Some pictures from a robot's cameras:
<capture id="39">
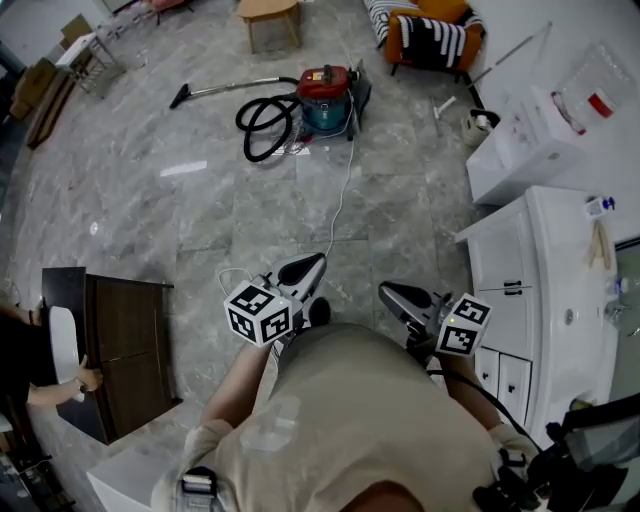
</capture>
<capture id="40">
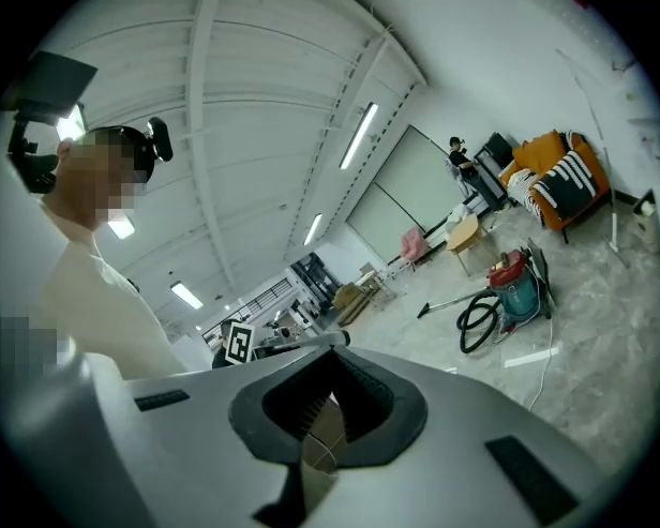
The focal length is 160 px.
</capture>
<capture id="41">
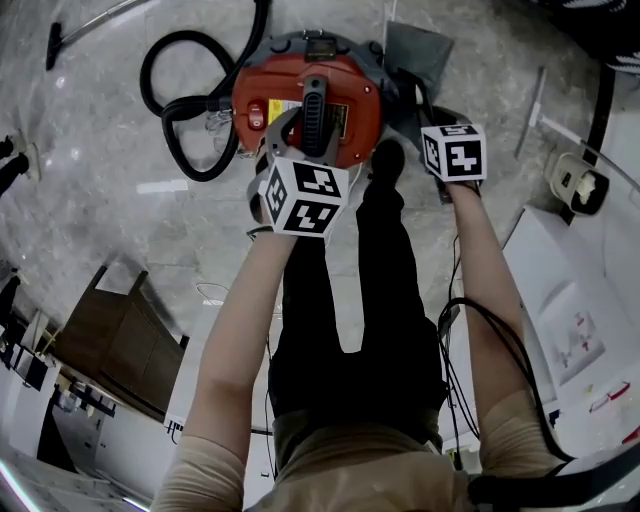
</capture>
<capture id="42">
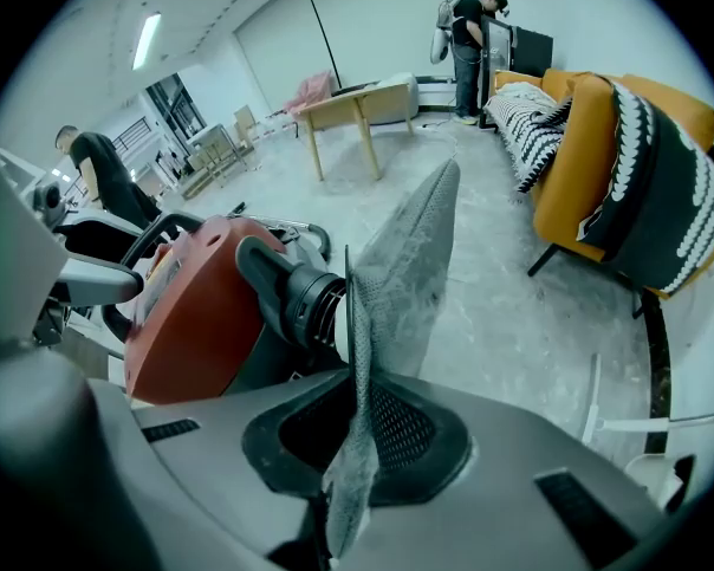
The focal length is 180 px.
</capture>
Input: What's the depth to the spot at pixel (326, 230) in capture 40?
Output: Approximately 5.70 m.
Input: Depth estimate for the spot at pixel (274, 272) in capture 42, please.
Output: Approximately 0.12 m.
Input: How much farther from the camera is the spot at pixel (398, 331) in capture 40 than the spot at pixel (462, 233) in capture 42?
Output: 1.52 m.
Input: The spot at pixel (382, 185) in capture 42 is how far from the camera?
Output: Approximately 0.87 m.
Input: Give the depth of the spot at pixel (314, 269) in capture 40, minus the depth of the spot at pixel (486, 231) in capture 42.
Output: 5.03 m.
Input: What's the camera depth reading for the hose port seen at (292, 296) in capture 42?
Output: Approximately 0.12 m.
